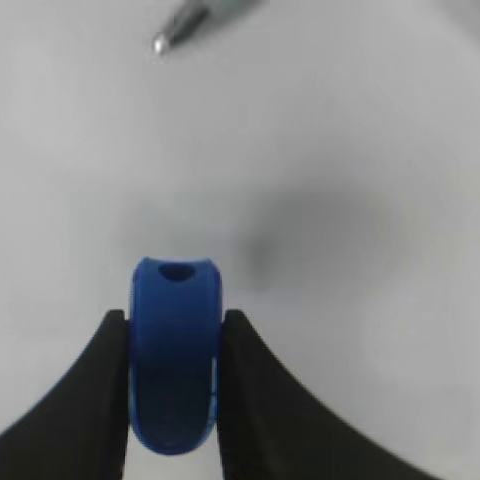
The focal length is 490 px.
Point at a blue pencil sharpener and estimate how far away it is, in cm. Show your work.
Position in the image: (171, 286)
Endpoints: (175, 261), (175, 455)
Size in the image = 455 - 261 = 194 px
Actual size ≈ 4.3 cm
Depth = focal length × actual size / size in the image = 490 × 4.3 / 194 = 10.9 cm
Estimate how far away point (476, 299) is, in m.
0.150
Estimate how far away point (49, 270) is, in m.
0.160
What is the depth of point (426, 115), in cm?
13.0
